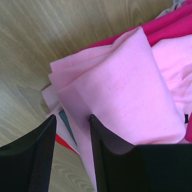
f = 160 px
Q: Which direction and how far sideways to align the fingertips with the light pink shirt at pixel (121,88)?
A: 4.6cm right
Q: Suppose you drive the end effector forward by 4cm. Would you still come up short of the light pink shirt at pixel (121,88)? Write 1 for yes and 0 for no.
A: 0
